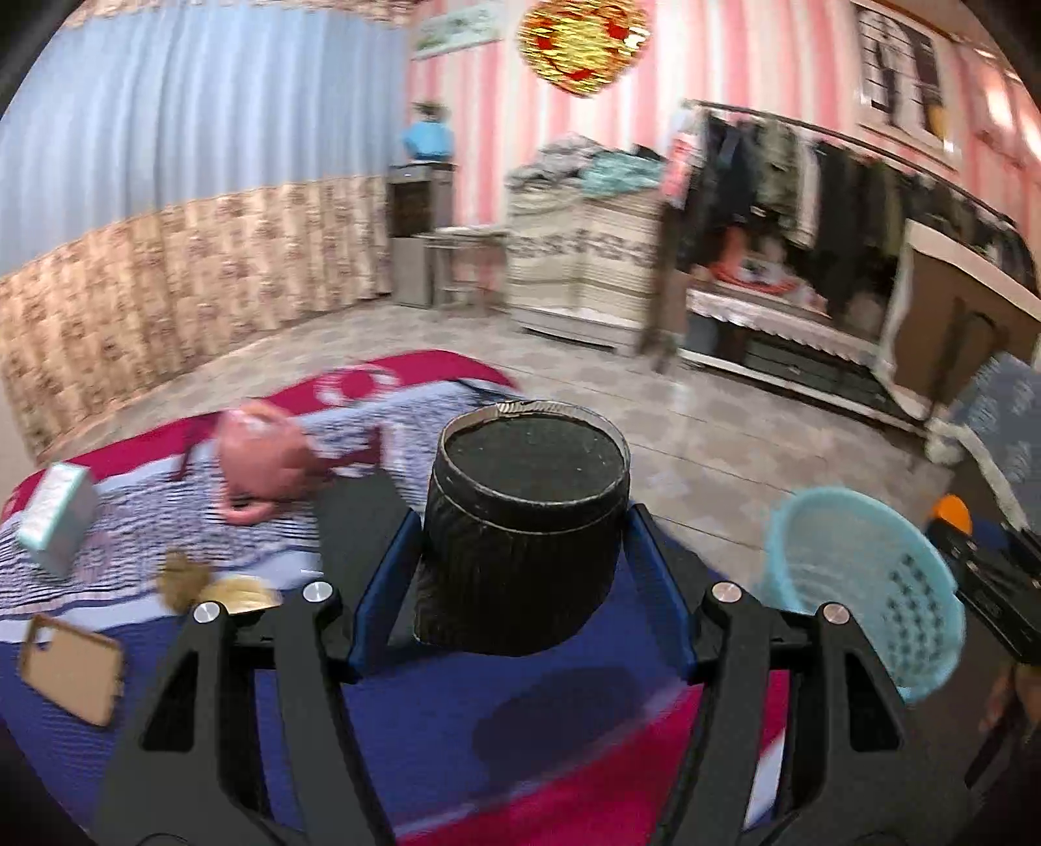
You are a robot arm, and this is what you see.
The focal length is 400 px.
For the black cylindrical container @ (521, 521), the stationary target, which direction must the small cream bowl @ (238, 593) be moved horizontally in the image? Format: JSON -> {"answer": "right"}
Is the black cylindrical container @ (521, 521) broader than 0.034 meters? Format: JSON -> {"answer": true}
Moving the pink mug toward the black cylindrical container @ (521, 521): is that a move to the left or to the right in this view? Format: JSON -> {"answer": "right"}
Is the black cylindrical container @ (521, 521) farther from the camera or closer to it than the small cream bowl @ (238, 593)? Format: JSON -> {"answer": "closer"}
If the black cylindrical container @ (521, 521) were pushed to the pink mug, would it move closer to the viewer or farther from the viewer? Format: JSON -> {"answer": "farther"}
